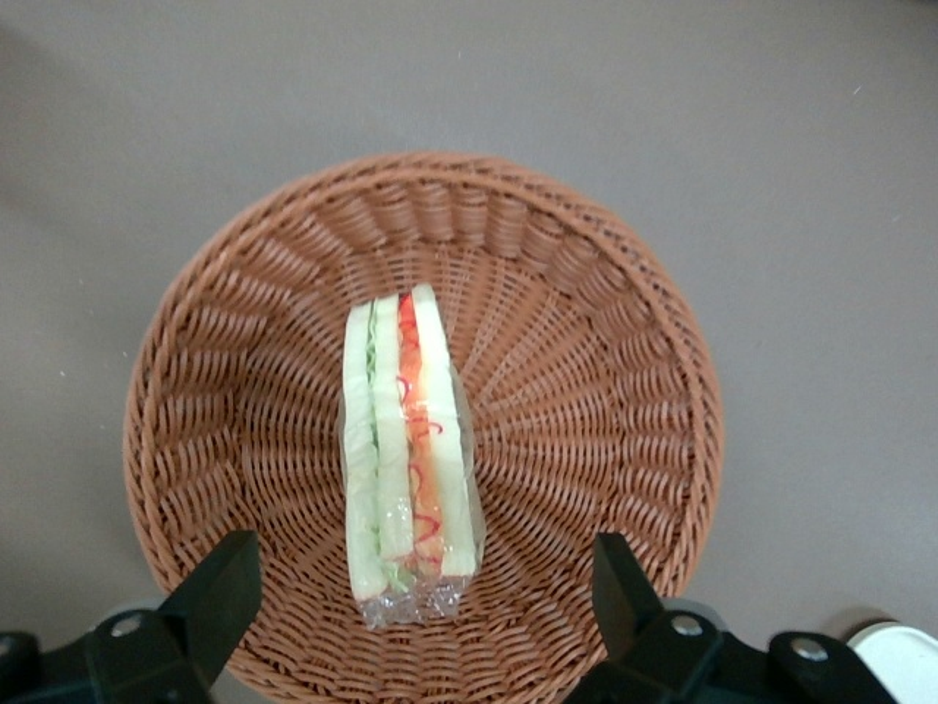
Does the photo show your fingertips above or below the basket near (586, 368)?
In the photo, the fingertips are below the basket near (586, 368).

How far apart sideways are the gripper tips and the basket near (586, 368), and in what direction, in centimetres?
Best guess: 7.7 cm to the right.

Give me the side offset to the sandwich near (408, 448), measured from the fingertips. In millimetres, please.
13 mm to the left, roughly.

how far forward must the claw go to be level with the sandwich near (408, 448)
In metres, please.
0.058 m along the approach axis.

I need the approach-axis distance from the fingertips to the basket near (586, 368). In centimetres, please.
Approximately 16.1 cm.

